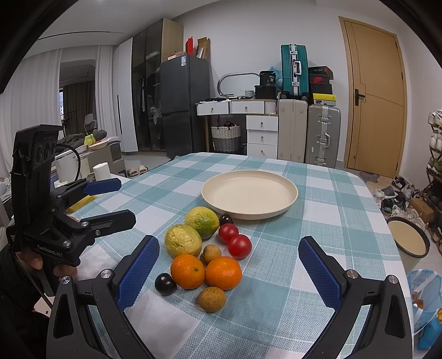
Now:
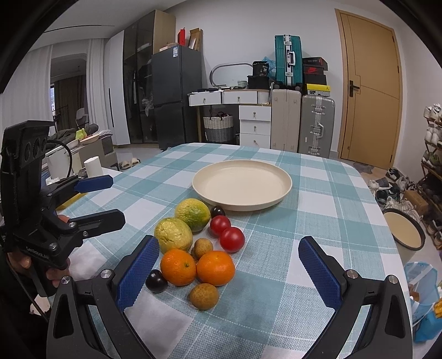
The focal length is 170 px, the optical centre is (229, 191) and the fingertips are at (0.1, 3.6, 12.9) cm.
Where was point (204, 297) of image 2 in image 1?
[212, 300]
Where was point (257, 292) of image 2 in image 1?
[263, 297]
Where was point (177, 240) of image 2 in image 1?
[187, 246]
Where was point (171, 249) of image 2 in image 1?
[181, 254]
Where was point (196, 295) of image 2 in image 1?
[204, 298]
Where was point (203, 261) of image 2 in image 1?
[211, 266]
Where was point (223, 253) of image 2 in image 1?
[231, 259]
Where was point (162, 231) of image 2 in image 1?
[172, 237]
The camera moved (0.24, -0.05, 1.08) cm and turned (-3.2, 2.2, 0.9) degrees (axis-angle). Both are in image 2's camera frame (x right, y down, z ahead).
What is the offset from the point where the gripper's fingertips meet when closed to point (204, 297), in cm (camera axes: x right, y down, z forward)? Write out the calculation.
Match in image 1: (212, 300)
Lens distortion: too large to triangulate
Depth by eye ≈ 12.9 cm
Right of the camera ≈ -2.2 cm
Down from the camera ≈ 9.5 cm
Offset = (right, down, depth) - fingertips = (-2.2, 9.5, 12.9) - (0.1, 3.6, 12.9) = (-2.3, 5.9, 0.0) cm
If I closed now, would that point be between the fingertips? no
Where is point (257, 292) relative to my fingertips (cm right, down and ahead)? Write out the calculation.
Match in image 1: (263, 297)
Lens distortion: too large to triangulate
Depth by eye ≈ 15.3 cm
Right of the camera ≈ 3.0 cm
Down from the camera ≈ 10.7 cm
Offset = (right, down, depth) - fingertips = (3.0, 10.7, 15.3) - (0.1, 3.6, 12.9) = (2.9, 7.1, 2.4) cm
If I closed now, would that point be between the fingertips? no
